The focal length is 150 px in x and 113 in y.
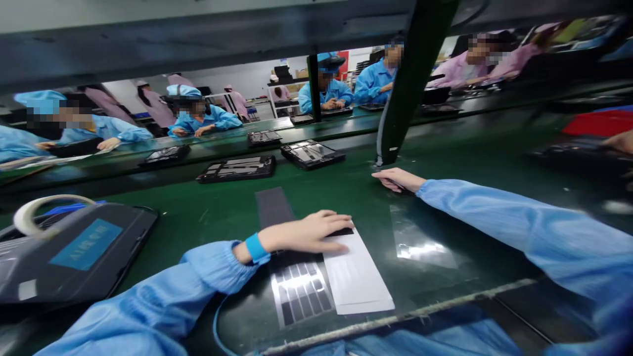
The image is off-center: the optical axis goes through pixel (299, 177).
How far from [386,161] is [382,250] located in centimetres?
31.7

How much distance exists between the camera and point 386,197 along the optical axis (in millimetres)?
352

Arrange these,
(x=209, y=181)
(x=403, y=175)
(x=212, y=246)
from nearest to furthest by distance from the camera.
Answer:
(x=212, y=246) < (x=403, y=175) < (x=209, y=181)

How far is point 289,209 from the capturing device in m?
0.355

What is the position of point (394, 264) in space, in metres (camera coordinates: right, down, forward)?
(0.146, 0.177, 0.237)

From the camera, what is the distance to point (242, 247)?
216 millimetres

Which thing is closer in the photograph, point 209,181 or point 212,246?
point 212,246

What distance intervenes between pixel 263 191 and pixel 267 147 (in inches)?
15.38

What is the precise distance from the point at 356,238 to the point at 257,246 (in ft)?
0.550

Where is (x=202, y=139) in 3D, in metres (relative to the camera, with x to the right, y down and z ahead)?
(-0.719, -0.383, 1.132)

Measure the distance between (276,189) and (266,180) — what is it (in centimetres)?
6.6

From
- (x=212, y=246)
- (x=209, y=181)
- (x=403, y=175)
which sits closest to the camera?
(x=212, y=246)

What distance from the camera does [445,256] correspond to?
23.0 centimetres

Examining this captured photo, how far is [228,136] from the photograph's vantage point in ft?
3.929

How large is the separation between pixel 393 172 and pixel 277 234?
0.979ft

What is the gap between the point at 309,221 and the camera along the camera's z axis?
0.248 meters

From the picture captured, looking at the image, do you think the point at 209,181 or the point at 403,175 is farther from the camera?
the point at 209,181

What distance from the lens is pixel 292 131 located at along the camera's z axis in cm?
160.1

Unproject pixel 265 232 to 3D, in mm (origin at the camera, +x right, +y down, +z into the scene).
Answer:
(-51, 106, 228)

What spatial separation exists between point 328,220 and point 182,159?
798 mm

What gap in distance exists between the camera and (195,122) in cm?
119.5

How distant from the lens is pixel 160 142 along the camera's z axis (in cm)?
131.7
